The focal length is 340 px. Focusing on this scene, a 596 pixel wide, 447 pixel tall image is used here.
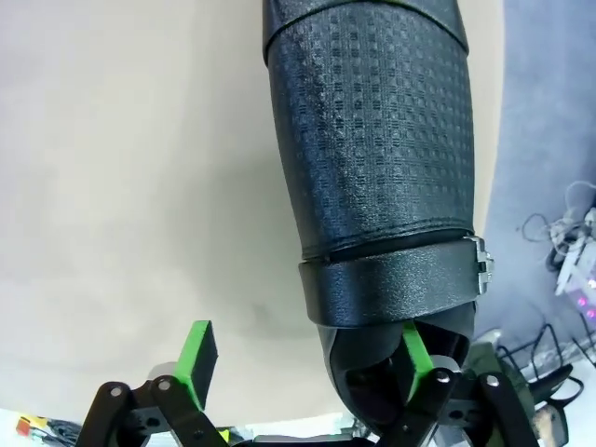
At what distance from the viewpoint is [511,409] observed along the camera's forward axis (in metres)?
0.074

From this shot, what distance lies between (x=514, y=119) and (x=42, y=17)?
4.733 feet

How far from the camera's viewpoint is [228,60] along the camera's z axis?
134 mm

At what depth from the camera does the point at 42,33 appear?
0.109m

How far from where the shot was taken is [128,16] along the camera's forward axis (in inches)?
4.53

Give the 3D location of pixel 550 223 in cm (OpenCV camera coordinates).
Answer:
(133.1, -2.8, 143.3)

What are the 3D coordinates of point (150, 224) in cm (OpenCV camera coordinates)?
(-8.3, -0.3, 17.9)

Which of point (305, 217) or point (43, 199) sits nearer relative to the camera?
point (305, 217)

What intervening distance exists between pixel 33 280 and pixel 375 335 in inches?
9.24

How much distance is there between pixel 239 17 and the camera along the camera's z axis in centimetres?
12.4

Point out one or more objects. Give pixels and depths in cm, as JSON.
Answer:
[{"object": "glossy black leather loafer", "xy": [372, 140], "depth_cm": 10.6}]

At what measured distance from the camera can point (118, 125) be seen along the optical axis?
144 mm

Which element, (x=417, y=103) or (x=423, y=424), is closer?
(x=423, y=424)

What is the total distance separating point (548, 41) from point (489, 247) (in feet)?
3.263

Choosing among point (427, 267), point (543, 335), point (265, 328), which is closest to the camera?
point (427, 267)

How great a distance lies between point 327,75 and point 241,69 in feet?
0.169

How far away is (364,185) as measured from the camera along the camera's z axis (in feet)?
0.354

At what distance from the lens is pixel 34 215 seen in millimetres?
165
